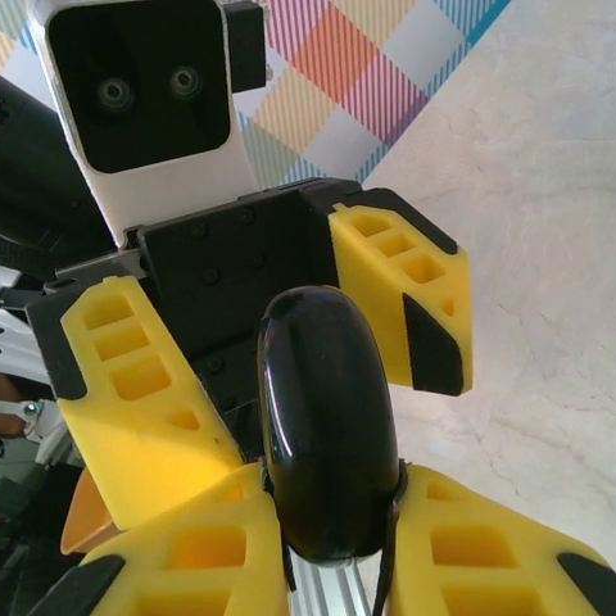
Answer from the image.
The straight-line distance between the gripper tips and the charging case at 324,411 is 2.9 centimeters.
